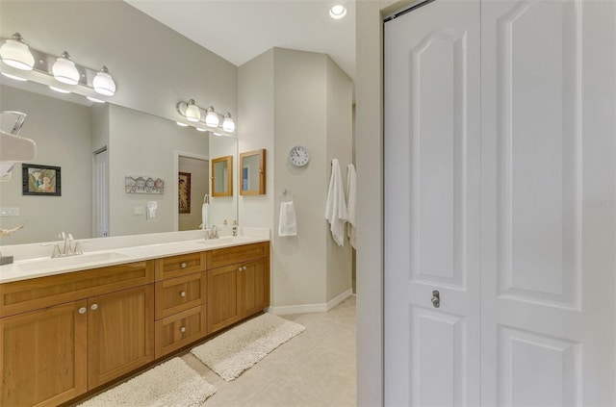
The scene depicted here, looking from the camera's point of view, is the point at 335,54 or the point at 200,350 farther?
the point at 335,54

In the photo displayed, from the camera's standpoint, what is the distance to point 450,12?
96 centimetres

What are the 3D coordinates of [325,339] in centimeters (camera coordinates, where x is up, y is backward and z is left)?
(-125, -223, -16)

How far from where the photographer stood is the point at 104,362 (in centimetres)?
154

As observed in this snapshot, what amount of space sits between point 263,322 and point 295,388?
95cm

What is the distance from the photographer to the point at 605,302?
2.39 ft

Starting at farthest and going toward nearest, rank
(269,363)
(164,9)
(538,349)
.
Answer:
(164,9)
(269,363)
(538,349)

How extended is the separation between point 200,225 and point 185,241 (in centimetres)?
27

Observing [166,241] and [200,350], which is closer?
[200,350]

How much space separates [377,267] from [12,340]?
1.86 m

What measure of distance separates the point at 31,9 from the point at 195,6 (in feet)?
3.67

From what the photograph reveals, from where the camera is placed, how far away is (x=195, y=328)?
6.77ft

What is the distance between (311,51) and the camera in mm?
2842

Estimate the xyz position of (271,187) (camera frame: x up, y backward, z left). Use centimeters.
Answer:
(19, -278, 41)

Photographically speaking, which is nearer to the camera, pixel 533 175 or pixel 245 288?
pixel 533 175

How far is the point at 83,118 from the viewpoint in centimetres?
193

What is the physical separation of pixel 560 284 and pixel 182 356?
2384 mm

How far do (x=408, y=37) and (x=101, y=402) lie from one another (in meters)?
2.60

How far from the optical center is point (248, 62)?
9.94 feet

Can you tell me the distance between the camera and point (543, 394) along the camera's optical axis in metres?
0.81

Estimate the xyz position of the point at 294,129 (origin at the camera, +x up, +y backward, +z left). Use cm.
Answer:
(87, -283, 16)

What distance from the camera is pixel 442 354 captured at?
977 millimetres

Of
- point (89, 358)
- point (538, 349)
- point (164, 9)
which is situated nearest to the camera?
point (538, 349)
